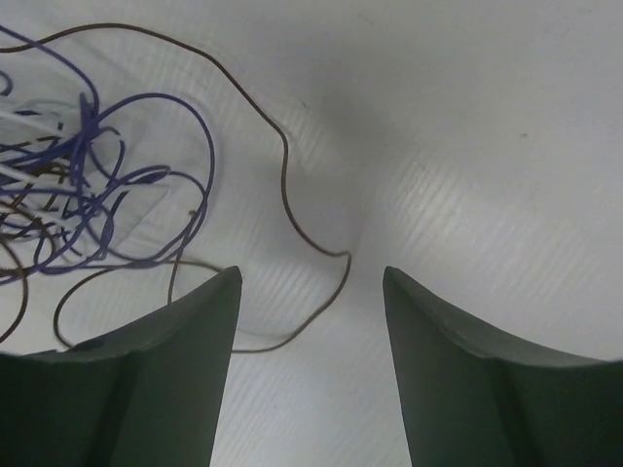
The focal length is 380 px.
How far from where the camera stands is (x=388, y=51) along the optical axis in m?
0.165

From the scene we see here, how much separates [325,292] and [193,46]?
5.20 inches

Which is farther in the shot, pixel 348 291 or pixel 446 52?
pixel 348 291

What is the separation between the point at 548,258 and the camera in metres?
0.184

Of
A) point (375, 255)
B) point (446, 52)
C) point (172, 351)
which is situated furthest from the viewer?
point (375, 255)

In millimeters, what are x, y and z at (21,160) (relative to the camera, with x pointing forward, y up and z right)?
(182, 38, -141)

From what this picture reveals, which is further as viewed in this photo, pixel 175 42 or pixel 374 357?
pixel 374 357

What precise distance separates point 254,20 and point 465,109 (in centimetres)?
10.1

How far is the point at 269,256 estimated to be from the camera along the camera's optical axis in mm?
193

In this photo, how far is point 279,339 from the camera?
0.675 ft

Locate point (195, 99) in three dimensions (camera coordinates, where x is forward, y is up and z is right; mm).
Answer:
(175, 64, -54)

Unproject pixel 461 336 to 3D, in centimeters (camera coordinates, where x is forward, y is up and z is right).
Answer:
(8.3, -2.1, 3.3)

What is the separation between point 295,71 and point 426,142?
6.8cm

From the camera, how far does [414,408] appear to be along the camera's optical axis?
0.106 metres

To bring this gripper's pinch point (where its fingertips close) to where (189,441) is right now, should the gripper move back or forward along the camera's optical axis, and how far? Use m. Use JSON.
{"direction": "back", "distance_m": 0.059}

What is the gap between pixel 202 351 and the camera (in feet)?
0.328

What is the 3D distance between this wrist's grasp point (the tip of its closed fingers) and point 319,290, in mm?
48

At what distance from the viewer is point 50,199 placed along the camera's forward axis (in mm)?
191

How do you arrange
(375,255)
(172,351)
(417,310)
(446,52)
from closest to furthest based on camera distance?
(172,351)
(417,310)
(446,52)
(375,255)

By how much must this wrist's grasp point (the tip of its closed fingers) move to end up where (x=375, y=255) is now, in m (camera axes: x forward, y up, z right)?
(0.040, 0.009, 0.033)

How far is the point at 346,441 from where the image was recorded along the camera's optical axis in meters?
0.221

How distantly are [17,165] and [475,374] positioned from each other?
220mm

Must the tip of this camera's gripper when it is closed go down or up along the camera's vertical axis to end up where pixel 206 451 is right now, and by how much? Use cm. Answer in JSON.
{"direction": "down", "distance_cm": 4.3}

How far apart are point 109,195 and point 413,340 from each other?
16.3cm

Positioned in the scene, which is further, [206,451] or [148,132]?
[148,132]

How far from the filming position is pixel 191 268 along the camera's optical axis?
0.649ft

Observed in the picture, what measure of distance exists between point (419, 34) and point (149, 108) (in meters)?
0.126
